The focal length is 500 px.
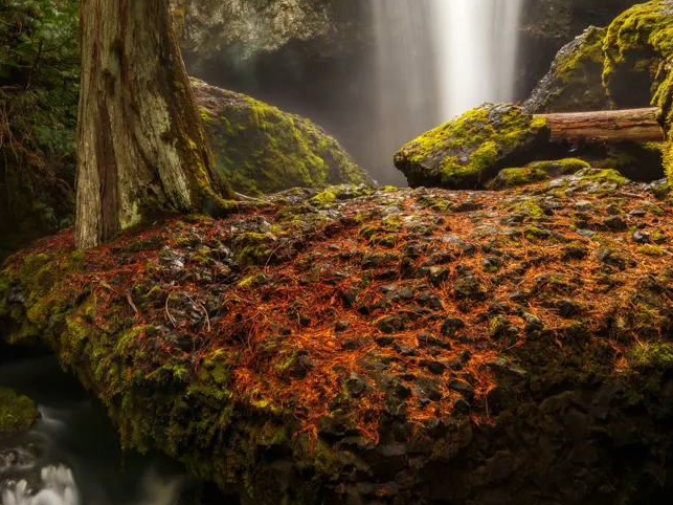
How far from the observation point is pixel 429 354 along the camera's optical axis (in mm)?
2633

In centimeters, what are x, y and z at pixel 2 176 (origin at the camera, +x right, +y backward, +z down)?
(-390, -507, -90)

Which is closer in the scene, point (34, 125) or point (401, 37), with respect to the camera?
point (34, 125)

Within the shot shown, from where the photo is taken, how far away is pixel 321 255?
352 cm

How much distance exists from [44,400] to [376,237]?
11.4 ft

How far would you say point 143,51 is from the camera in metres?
4.07

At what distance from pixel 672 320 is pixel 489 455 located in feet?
4.45

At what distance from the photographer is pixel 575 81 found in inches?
396

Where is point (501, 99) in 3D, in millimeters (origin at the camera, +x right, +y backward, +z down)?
(4292, -16134, -4380)

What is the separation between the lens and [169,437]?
263 cm

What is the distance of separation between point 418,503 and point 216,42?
13.2 metres

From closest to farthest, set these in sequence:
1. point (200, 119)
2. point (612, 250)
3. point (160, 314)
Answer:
point (160, 314) < point (612, 250) < point (200, 119)

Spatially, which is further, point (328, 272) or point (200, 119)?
point (200, 119)

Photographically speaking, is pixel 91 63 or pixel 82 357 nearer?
pixel 82 357

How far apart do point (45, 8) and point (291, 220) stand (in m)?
3.56

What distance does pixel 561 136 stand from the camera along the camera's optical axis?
7.08m

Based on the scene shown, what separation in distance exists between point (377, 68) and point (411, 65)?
981 millimetres

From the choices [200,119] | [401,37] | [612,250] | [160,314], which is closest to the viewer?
[160,314]

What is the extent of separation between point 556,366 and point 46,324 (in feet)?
10.9

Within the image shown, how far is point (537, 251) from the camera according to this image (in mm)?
3535

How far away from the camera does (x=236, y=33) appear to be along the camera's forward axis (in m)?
13.2

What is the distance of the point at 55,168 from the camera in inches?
216

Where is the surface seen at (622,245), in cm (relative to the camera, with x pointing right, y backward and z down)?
(165, -372, -4)
